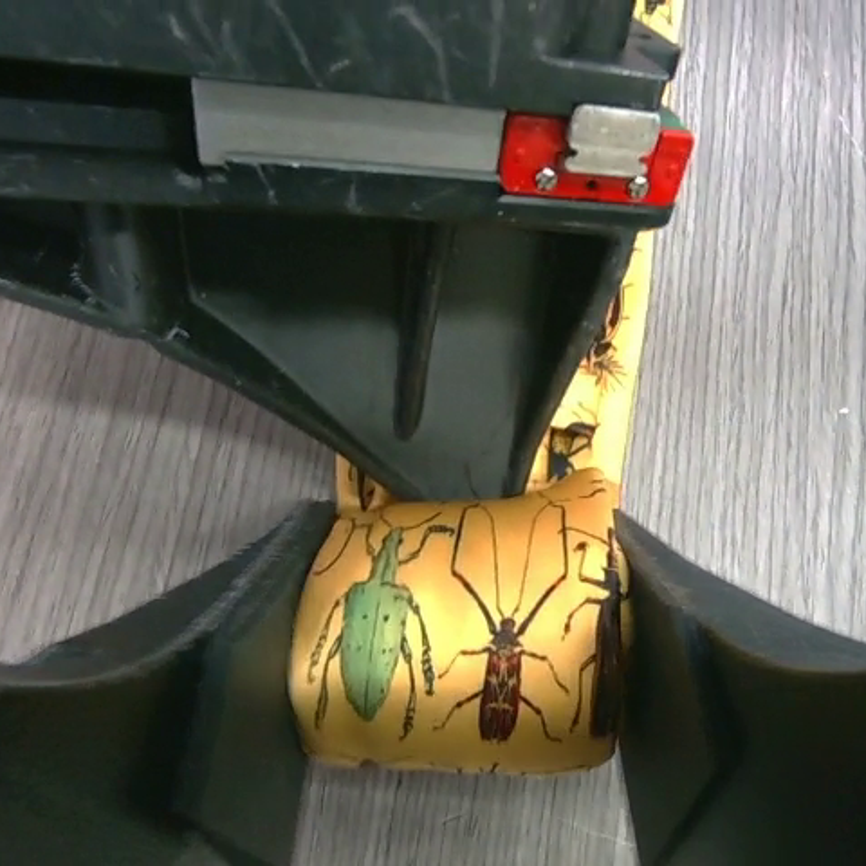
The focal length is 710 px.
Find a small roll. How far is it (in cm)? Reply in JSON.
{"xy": [464, 626], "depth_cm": 10.8}
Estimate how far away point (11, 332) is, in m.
0.16
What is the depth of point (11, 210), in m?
0.08
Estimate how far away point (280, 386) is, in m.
0.10
